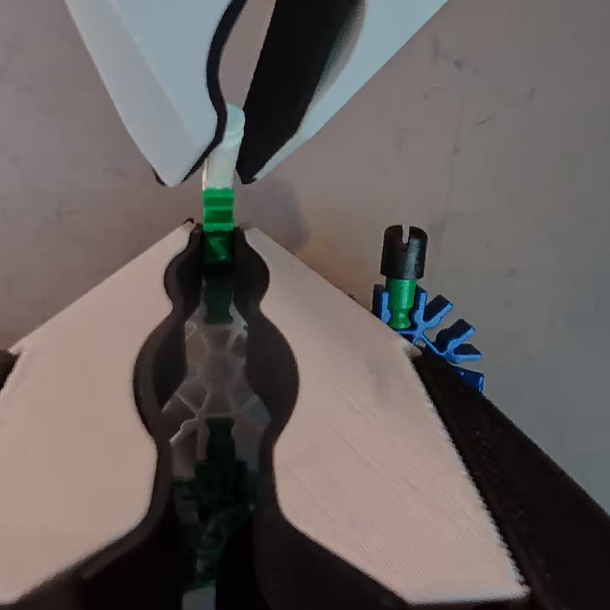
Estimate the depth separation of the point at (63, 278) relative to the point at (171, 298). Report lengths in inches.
1.5 inches
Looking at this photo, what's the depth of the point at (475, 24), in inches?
7.8 inches
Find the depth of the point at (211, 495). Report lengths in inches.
5.2 inches
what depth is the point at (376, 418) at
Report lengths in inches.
3.5 inches
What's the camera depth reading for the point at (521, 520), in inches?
3.0 inches
